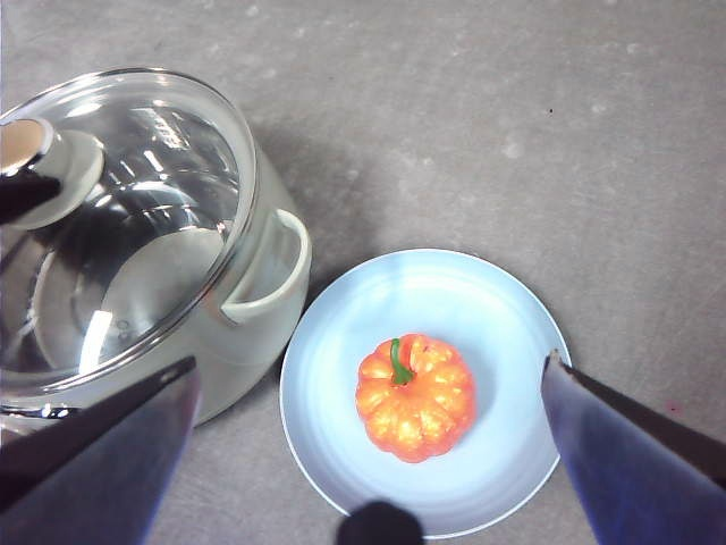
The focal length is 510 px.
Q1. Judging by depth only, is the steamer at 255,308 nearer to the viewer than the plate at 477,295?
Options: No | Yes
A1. Yes

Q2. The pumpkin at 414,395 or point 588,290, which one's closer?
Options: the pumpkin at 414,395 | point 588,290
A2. the pumpkin at 414,395

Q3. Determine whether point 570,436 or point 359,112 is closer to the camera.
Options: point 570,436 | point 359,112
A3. point 570,436

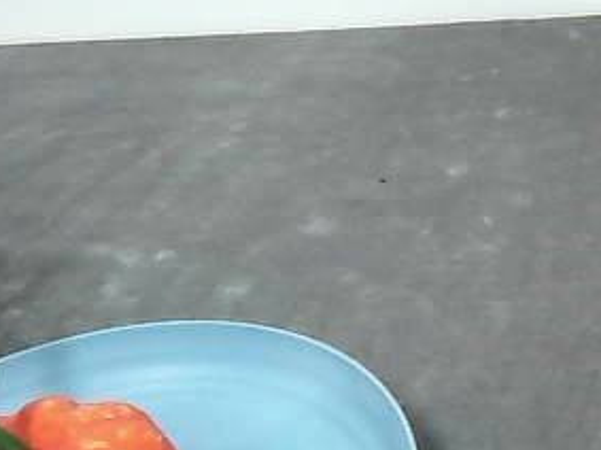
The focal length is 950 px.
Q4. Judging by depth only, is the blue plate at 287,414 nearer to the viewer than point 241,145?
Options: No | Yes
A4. Yes

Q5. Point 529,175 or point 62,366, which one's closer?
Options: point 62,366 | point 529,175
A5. point 62,366

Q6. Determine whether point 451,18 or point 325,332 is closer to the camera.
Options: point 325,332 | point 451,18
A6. point 325,332

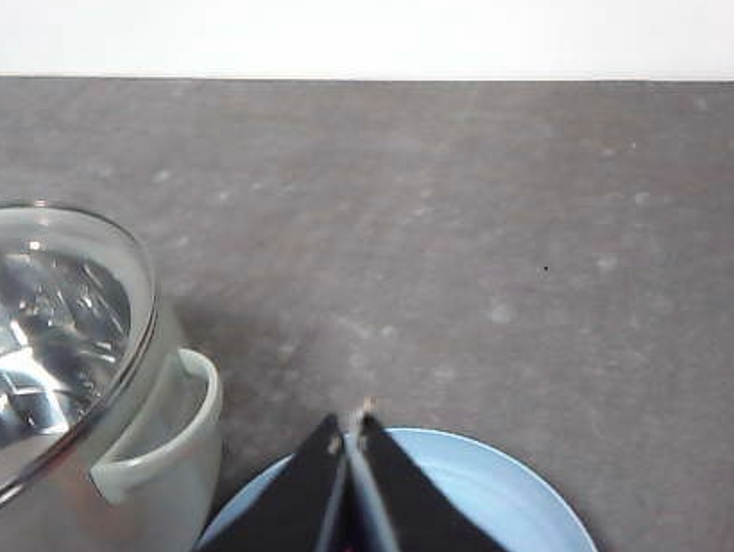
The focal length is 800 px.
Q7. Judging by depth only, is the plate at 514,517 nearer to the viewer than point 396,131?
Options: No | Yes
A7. Yes

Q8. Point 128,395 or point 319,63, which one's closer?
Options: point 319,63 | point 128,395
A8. point 128,395

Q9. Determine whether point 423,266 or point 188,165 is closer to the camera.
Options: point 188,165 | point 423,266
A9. point 423,266

